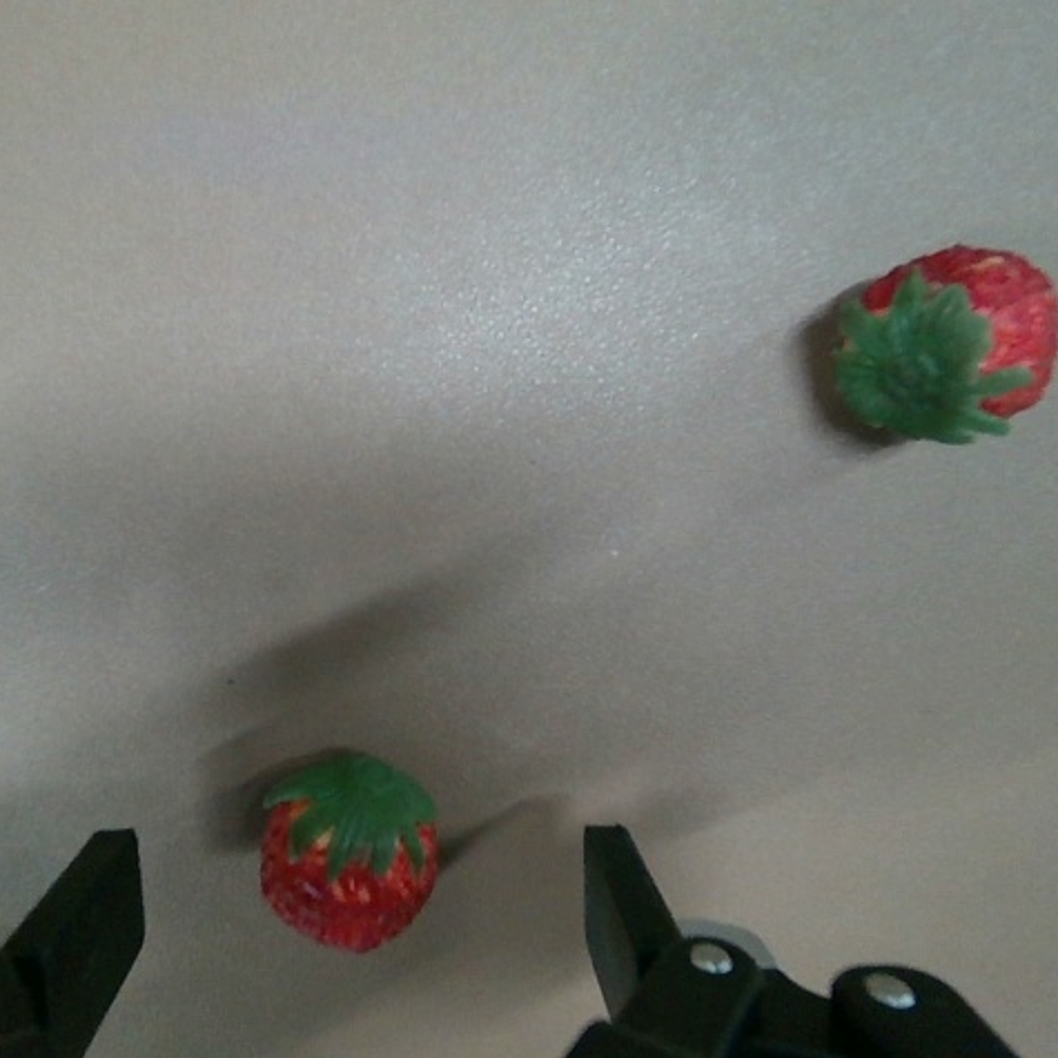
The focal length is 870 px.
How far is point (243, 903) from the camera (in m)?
0.17
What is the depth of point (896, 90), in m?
0.15
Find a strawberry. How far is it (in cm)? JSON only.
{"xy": [945, 355], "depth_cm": 13.1}
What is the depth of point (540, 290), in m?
0.15
